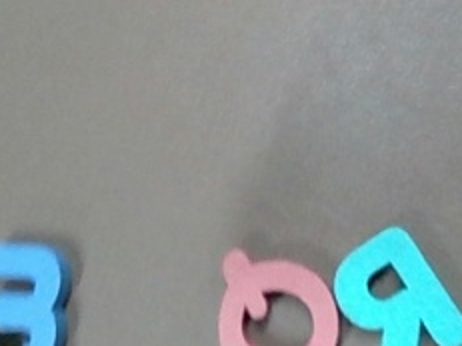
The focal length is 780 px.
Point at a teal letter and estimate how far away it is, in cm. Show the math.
Pixel: (423, 303)
Edge pixels: (357, 248), (419, 341)
Size in the image = √((419 − 357)² + (341 − 248)²) = 112 px
Physical size ≈ 2.8 cm
Distance = focal length × physical size ÷ size in the image = 780 × 2.8 ÷ 112 = 19.5 cm
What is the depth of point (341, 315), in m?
0.205
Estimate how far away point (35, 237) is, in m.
0.222
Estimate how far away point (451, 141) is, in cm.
21.1
